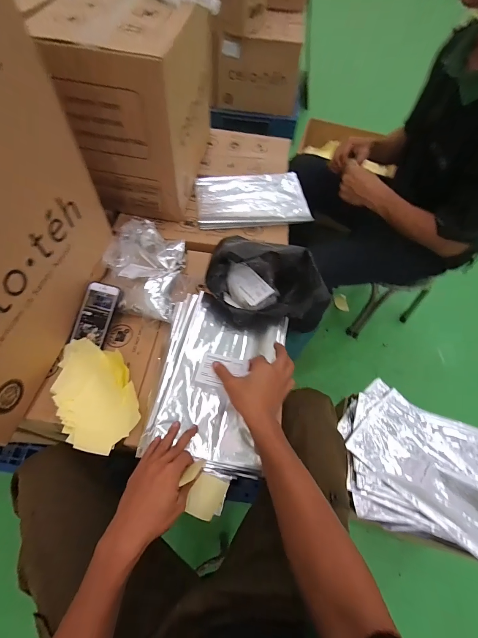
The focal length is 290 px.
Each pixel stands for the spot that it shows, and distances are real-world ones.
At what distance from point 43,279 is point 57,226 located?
0.299 ft

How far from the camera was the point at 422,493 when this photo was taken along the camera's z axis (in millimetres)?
612

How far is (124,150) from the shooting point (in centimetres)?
59.7

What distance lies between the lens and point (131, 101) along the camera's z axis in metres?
0.53

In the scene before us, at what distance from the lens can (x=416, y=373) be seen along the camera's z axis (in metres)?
1.17

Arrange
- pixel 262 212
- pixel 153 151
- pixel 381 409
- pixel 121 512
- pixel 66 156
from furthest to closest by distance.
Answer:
pixel 262 212 > pixel 381 409 > pixel 153 151 > pixel 66 156 > pixel 121 512

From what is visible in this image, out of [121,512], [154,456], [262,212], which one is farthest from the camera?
[262,212]

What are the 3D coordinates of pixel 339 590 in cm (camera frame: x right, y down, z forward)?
(10.5, 28.4, 30.1)

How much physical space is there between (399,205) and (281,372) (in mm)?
457

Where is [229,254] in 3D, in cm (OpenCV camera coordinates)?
(-1.8, -11.8, 52.8)

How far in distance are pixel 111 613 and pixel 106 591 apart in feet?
0.08

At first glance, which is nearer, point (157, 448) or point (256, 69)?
point (157, 448)

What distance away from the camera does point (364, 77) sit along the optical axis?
1.84 meters

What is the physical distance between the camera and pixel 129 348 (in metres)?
0.57

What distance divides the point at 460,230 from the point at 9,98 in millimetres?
824

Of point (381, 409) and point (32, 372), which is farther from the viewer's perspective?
point (381, 409)

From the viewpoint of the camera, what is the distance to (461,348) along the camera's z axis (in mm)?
980

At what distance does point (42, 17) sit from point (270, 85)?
149.7 cm

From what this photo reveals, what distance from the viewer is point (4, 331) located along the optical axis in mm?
425

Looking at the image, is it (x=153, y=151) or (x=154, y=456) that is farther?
(x=153, y=151)

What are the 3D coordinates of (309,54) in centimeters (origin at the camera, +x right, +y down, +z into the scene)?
(45.0, -168.0, 183.1)

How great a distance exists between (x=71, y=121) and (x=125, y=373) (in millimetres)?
467

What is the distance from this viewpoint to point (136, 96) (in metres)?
0.52
